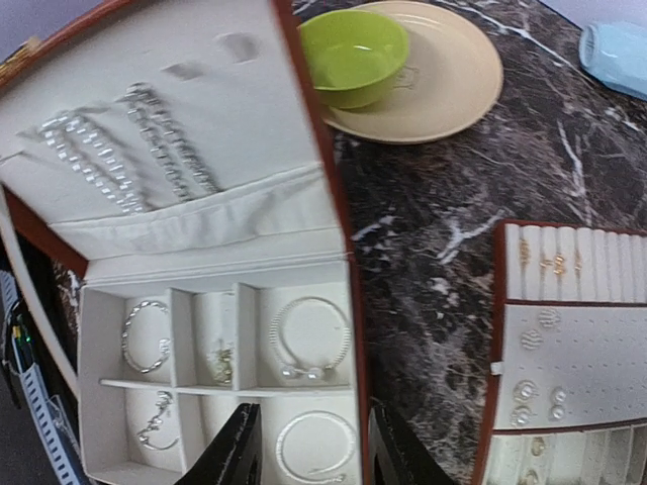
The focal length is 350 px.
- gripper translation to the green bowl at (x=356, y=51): 0.041 metres to the right / 0.128 metres up / 0.301 metres forward.
